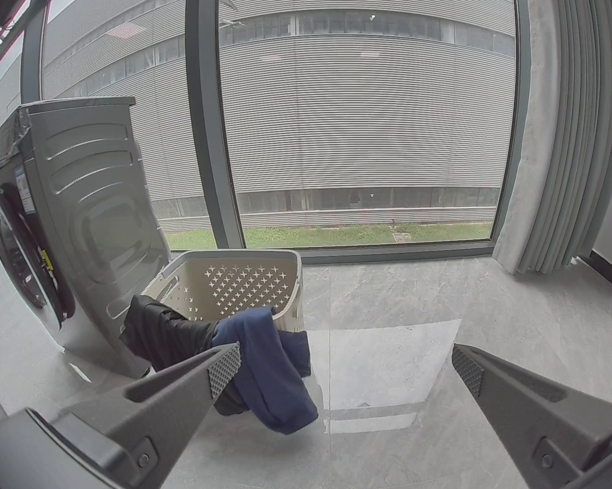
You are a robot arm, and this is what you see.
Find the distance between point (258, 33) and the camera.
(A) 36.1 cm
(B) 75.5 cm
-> B
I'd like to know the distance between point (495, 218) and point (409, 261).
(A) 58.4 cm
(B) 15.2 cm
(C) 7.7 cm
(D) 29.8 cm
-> A
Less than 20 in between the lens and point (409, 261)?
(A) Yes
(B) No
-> B
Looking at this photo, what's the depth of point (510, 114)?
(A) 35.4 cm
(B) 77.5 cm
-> B
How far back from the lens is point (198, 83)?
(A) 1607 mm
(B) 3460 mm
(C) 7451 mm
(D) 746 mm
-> D
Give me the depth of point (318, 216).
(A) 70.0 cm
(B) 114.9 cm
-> B
